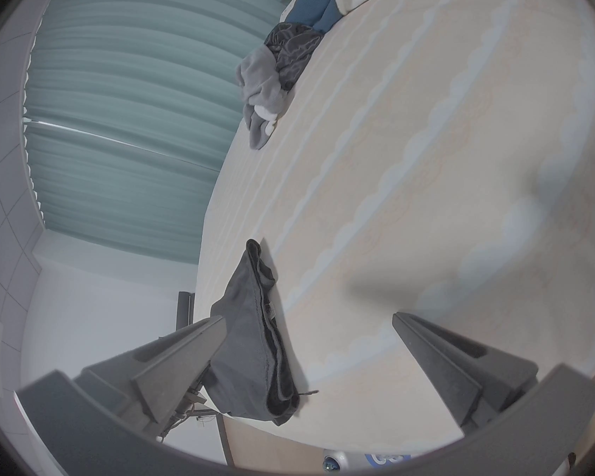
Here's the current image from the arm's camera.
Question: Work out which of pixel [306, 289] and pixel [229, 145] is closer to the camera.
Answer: Pixel [306, 289]

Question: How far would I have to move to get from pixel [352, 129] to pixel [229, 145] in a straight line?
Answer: 1.640 m

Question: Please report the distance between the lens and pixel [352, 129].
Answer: 0.151 m

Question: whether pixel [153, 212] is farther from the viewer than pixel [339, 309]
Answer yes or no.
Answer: Yes

